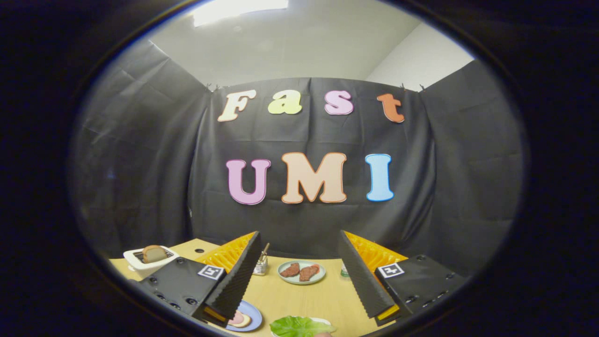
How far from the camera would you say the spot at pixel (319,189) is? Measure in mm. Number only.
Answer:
790
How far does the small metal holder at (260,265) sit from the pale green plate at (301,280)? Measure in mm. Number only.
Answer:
177
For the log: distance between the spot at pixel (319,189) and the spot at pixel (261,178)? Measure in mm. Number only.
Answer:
320
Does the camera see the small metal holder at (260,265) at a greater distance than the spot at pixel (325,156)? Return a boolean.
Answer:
False
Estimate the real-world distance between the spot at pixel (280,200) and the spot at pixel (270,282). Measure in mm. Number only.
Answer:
487
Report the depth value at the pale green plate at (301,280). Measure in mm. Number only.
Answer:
461
